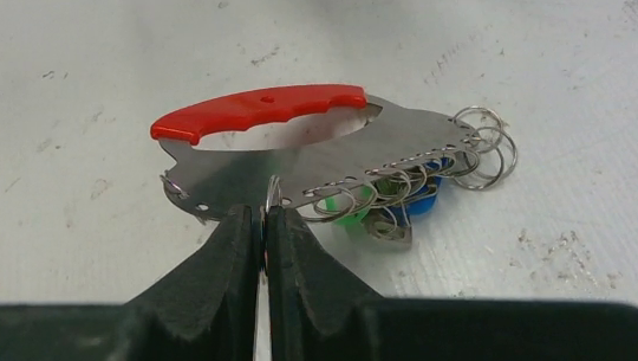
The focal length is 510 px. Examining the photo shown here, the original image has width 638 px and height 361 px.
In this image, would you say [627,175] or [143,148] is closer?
[627,175]

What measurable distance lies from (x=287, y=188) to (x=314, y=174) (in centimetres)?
1.3

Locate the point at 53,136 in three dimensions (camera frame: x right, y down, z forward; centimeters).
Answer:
(-16.6, -2.7, 30.6)

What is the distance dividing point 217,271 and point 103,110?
0.823 ft

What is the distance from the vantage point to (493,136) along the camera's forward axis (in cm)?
24.4

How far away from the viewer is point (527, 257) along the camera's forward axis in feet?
0.71

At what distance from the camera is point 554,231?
21.9 cm

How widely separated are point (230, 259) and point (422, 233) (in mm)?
145

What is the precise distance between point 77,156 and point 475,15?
240 mm

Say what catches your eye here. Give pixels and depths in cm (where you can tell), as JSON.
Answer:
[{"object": "keyring", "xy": [297, 152]}, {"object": "red curved strap", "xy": [261, 109], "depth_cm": 21.6}]

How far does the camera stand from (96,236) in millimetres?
264

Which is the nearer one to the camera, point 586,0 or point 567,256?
point 567,256

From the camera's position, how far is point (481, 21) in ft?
0.91

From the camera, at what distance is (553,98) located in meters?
0.25

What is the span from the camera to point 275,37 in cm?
30.4

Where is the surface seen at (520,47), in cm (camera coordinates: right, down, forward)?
(10.1, -6.7, 26.5)

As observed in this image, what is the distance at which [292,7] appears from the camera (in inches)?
12.31

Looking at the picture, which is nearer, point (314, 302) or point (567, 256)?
point (314, 302)
